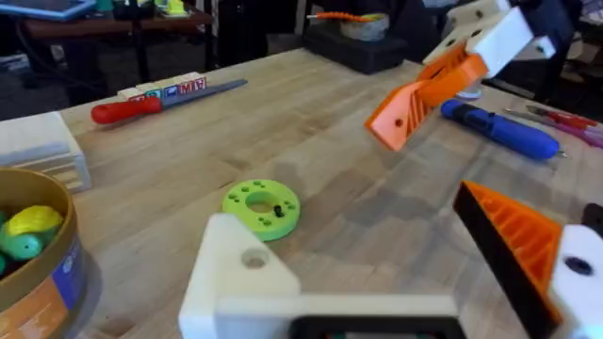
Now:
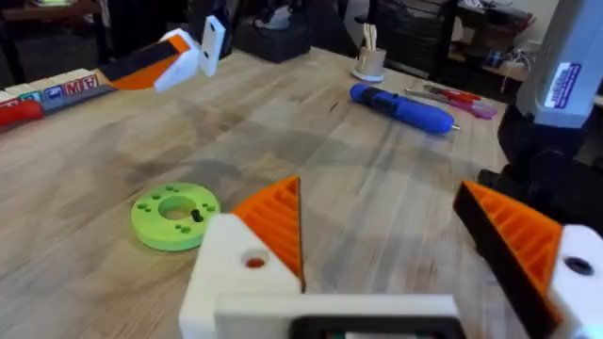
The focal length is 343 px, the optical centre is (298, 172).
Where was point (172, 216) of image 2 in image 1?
[257, 208]
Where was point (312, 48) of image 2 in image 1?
[405, 61]
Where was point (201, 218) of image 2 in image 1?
[282, 214]
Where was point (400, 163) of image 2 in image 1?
[490, 186]
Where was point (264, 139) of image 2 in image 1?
[347, 148]
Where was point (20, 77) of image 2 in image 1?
[145, 77]
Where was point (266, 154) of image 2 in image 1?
[347, 162]
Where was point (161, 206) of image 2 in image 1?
[248, 199]
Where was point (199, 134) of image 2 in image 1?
[287, 137]
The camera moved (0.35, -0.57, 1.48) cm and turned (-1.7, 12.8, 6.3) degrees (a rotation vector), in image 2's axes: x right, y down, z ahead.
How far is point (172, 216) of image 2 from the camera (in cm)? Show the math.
In image 1: (257, 208)
Lens distortion: small
With the camera's turn undone = (257, 208) rotated by (1.7, -12.8, -6.3) degrees = (180, 208)
Disparity in x = 180 - 172 = 8 px, too small to triangulate
Depth by eye ≈ 37.0 cm
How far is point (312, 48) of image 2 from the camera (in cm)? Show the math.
In image 1: (405, 61)
Lens distortion: small
With the camera's turn undone = (405, 61) rotated by (1.7, -12.8, -6.3) degrees = (313, 48)
Disparity in x = 313 - 312 = 1 px, too small to triangulate
Depth by eye ≈ 96.1 cm
